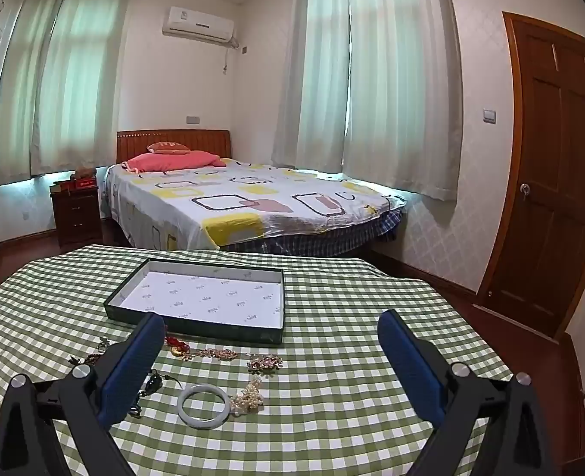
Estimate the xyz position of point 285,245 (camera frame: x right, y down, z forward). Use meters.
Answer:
(-0.027, 0.027, 1.007)

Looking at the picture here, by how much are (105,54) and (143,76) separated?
0.53 m

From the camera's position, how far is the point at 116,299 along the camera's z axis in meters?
0.42

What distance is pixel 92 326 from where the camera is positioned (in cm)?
36.1

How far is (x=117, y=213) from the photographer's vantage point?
1707 mm

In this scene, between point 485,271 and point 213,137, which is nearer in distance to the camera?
point 485,271

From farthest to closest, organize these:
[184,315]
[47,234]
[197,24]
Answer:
1. [197,24]
2. [47,234]
3. [184,315]

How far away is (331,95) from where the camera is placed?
1.86 metres

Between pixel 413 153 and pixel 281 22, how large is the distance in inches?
79.82

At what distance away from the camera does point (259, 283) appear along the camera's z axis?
0.59 m

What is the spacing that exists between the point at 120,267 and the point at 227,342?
0.39 m

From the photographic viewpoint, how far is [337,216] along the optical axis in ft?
4.08

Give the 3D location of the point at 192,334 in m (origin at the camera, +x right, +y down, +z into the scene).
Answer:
(-0.165, 0.163, 0.400)

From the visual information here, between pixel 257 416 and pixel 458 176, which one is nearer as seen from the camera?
pixel 257 416

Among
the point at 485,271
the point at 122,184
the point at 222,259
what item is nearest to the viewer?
the point at 222,259

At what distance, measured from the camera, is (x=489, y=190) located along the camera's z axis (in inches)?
51.18

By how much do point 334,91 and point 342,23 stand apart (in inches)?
25.68

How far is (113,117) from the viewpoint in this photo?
1.88 m

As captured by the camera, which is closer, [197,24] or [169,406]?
[169,406]

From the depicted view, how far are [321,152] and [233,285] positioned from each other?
1720 mm

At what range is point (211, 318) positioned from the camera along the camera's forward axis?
0.45 m

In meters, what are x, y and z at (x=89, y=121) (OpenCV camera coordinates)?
(-1.877, -1.119, 1.752)

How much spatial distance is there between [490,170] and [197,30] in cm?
309.3
